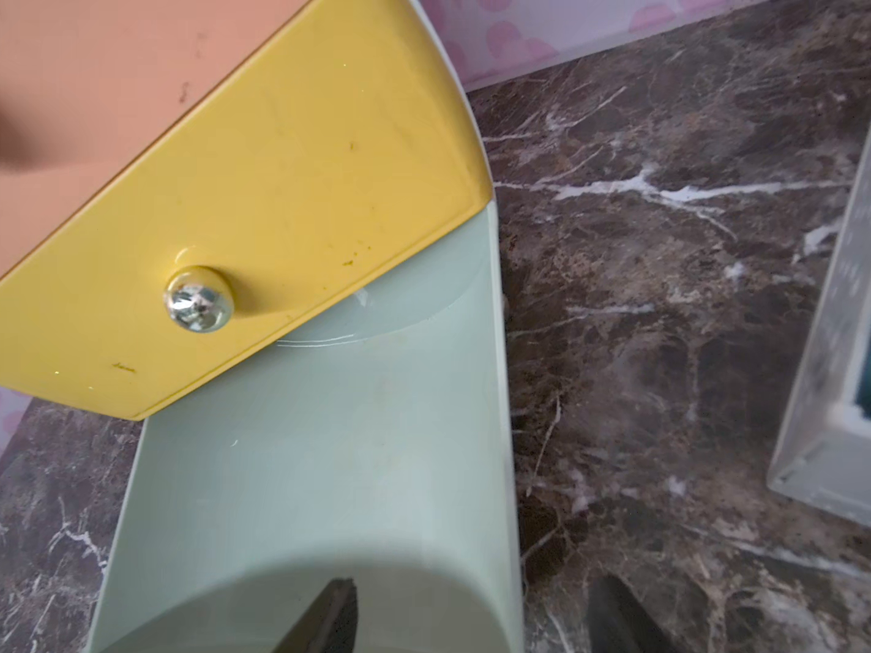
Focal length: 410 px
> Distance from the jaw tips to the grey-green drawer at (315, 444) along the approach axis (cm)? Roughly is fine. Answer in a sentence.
The along-axis distance from the fingertips to the grey-green drawer at (315, 444) works out to 13 centimeters.
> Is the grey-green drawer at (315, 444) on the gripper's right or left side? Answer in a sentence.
For alignment with the grey-green drawer at (315, 444), the direction of travel is left.
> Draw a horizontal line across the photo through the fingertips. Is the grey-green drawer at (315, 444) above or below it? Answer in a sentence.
In the photo, the grey-green drawer at (315, 444) is above the fingertips.
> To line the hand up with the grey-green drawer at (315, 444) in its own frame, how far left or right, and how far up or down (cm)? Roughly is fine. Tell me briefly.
The gripper should go 9 centimeters left and 6 centimeters down.
